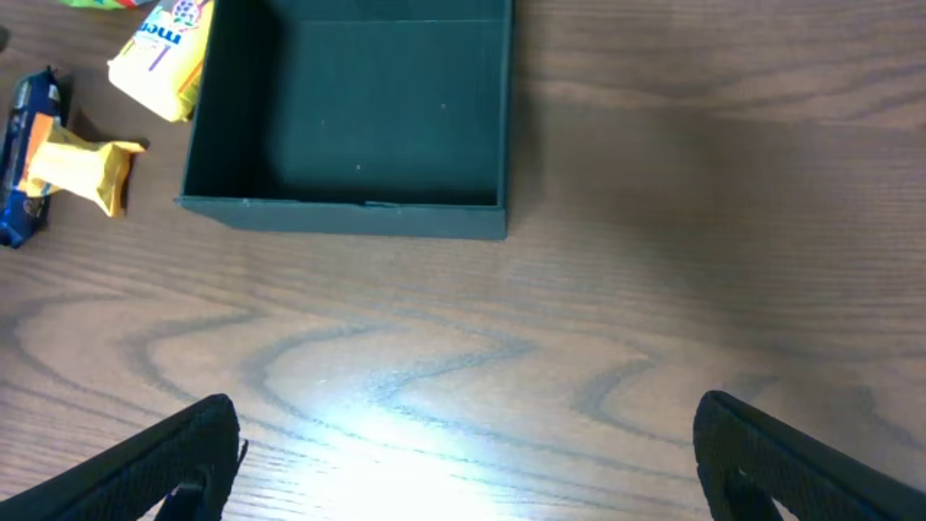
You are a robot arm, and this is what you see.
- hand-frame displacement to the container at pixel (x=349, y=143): 8.7 centimetres left / 0.1 centimetres up / 29.4 centimetres forward.
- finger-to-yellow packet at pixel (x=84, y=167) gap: 39.0 centimetres.
